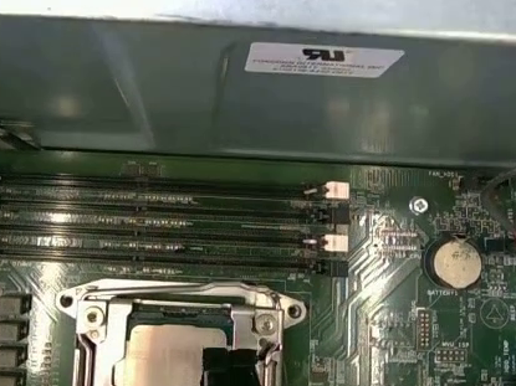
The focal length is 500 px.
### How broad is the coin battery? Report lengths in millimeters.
23

